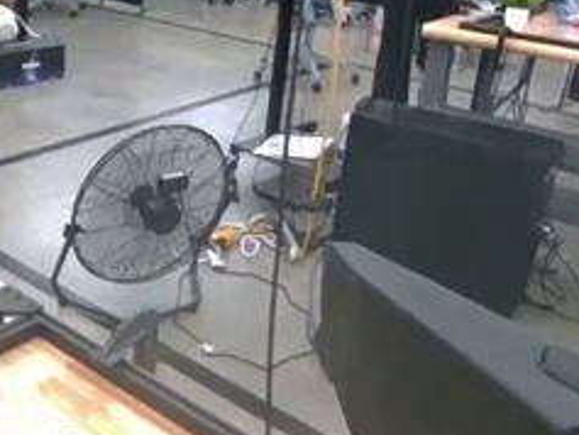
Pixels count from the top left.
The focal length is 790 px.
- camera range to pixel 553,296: 294 cm.
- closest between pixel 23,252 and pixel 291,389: Pixel 291,389.
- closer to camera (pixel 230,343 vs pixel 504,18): Pixel 230,343.
